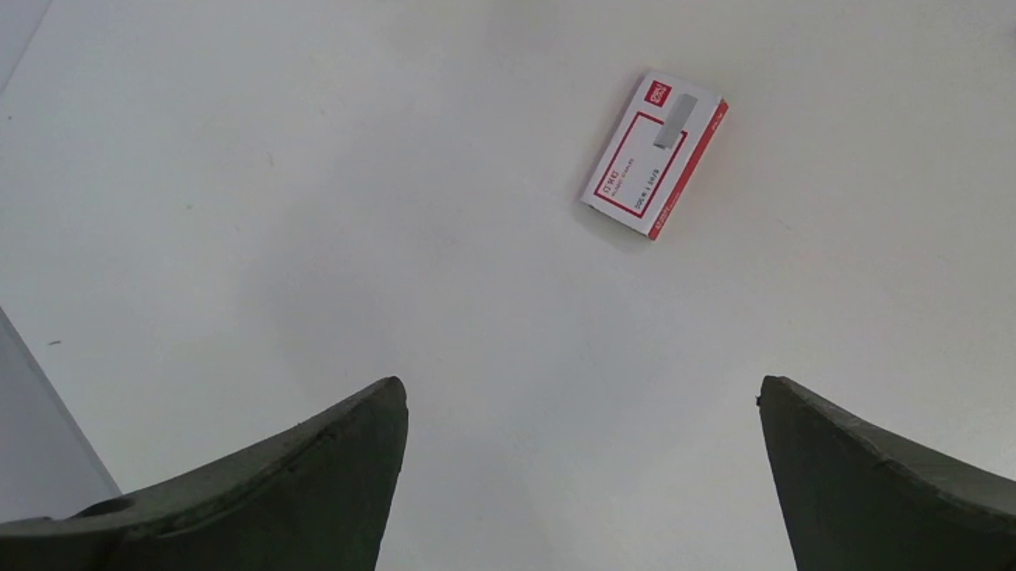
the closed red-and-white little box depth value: 0.277 metres.
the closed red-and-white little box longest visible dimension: 0.070 metres.
